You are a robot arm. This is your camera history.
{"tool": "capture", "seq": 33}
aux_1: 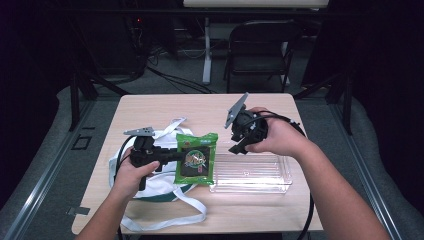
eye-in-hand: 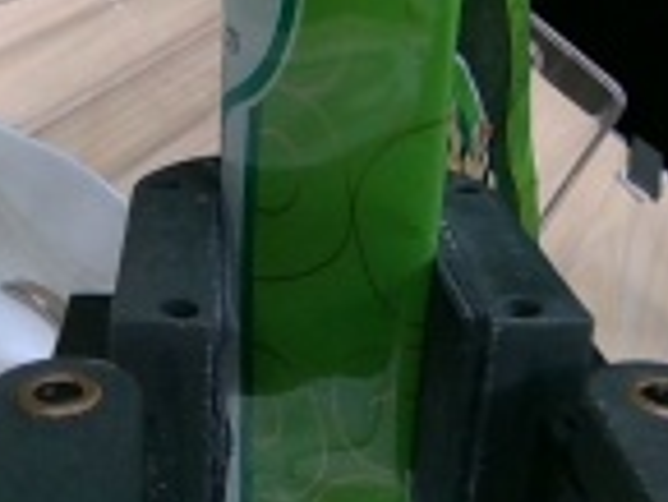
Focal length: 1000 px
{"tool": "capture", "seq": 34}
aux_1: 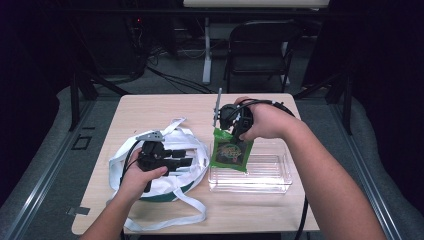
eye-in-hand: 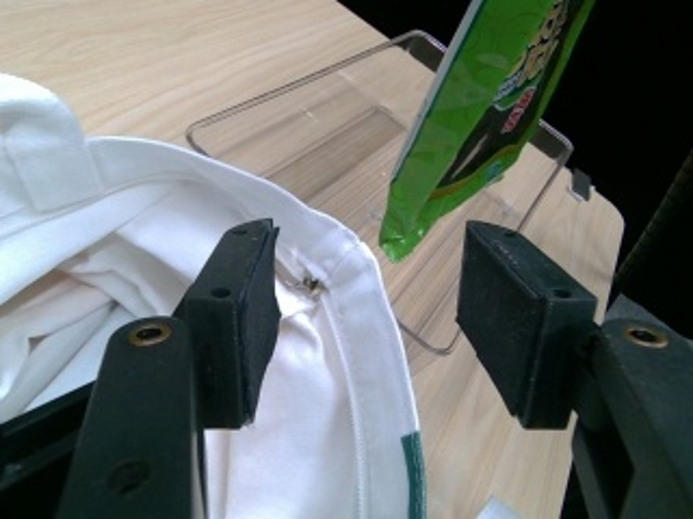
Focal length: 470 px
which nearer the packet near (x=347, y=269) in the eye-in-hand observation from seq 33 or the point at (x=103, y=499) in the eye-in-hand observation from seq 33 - the point at (x=103, y=499) in the eye-in-hand observation from seq 33
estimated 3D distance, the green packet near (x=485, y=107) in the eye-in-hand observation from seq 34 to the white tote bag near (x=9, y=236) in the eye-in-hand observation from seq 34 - 6.7 in
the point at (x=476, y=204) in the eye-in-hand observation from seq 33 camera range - 4.3 in
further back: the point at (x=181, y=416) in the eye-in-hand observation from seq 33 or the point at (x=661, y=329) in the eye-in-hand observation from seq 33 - the point at (x=661, y=329) in the eye-in-hand observation from seq 33
